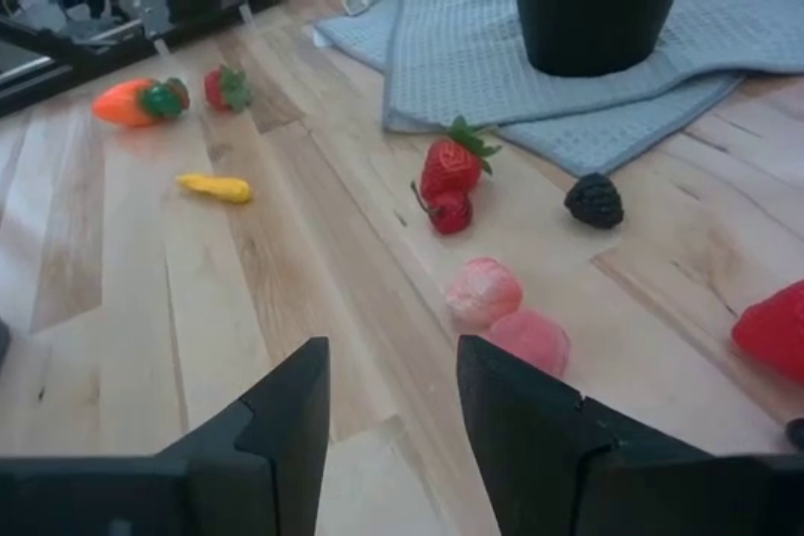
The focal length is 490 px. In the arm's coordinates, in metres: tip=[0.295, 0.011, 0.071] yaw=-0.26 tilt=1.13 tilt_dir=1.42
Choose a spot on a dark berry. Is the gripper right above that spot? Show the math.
Dark berry: at (593, 200)
Where the gripper would land: (433, 491)
Error right in the image ≈ 0.091 m
Error up in the image ≈ 0.118 m
Image right, in the arm's axes = (cos(yaw), sin(yaw)) = (cos(-0.26), sin(-0.26)) = (0.966, -0.257)
Image up, in the arm's axes = (-sin(yaw), cos(yaw)) = (0.257, 0.966)
Move = error right × image right + error up × image up = 0.091 × (0.966, -0.257) + 0.118 × (0.257, 0.966) = (0.118, 0.091) m
New position = tip + move = (0.295, 0.011) + (0.118, 0.091) = (0.413, 0.102) m
Length of the move = √(0.118² + 0.091²) = 0.149 m
Lined up (within 0.02 m)? 0.149 ≥ 0.02, so no
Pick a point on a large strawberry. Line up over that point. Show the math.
Large strawberry: at (454, 166)
Where the gripper would land: (433, 491)
Error right in the image ≈ 0.032 m
Error up in the image ≈ 0.156 m
Image right, in the arm's axes = (cos(yaw), sin(yaw)) = (cos(-0.26), sin(-0.26)) = (0.966, -0.257)
Image up, in the arm's axes = (-sin(yaw), cos(yaw)) = (0.257, 0.966)
Move = error right × image right + error up × image up = 0.032 × (0.966, -0.257) + 0.156 × (0.257, 0.966) = (0.071, 0.142) m
New position = tip + move = (0.295, 0.011) + (0.071, 0.142) = (0.366, 0.153) m
Length of the move = √(0.071² + 0.142²) = 0.159 m
Lined up before moving (within 0.02 m)? 0.159 ≥ 0.02, so no
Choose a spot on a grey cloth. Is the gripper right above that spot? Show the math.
Grey cloth: at (441, 43)
Where the gripper would land: (433, 491)
Error right in the image ≈ 0.048 m
Error up in the image ≈ 0.347 m
Image right, in the arm's axes = (cos(yaw), sin(yaw)) = (cos(-0.26), sin(-0.26)) = (0.966, -0.257)
Image up, in the arm's axes = (-sin(yaw), cos(yaw)) = (0.257, 0.966)
Move = error right × image right + error up × image up = 0.048 × (0.966, -0.257) + 0.347 × (0.257, 0.966) = (0.136, 0.323) m
New position = tip + move = (0.295, 0.011) + (0.136, 0.323) = (0.431, 0.334) m
Length of the move = √(0.136² + 0.323²) = 0.350 m
Lined up (within 0.02 m)? 0.350 ≥ 0.02, so no
